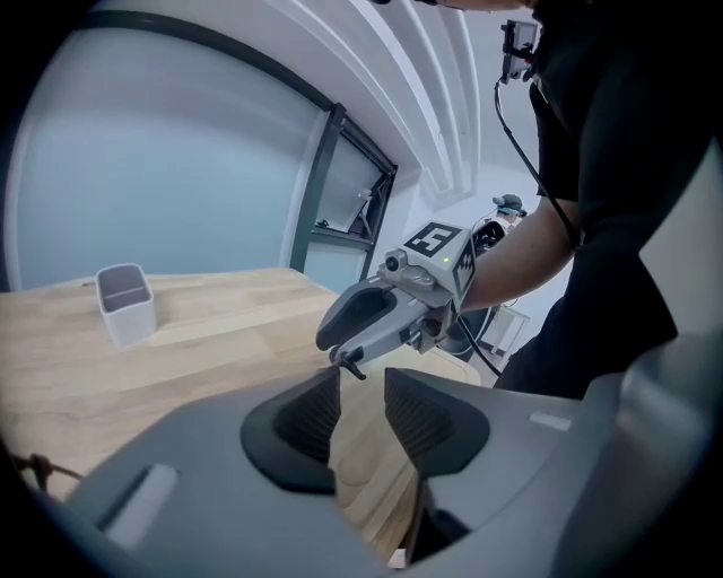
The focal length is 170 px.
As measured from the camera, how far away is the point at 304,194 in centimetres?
101.8

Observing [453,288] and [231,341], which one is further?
[231,341]

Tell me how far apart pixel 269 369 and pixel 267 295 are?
0.917ft

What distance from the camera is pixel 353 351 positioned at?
0.136 meters

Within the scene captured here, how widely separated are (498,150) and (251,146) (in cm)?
322.9

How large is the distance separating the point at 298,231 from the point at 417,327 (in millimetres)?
1094

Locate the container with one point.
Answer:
(124,303)

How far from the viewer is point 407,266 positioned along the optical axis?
0.194 meters

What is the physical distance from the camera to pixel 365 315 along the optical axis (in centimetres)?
21.1

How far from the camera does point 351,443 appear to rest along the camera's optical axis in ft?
0.509

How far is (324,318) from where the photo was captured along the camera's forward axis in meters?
0.184

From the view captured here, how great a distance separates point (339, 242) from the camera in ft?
4.759

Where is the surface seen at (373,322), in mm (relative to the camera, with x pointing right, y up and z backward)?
(10, -34, -158)

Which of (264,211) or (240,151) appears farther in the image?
(264,211)

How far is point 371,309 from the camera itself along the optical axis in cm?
21.3

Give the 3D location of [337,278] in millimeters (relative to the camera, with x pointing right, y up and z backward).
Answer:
(-257, 80, -1715)

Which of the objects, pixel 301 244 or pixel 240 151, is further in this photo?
pixel 301 244

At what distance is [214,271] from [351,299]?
3.324 ft
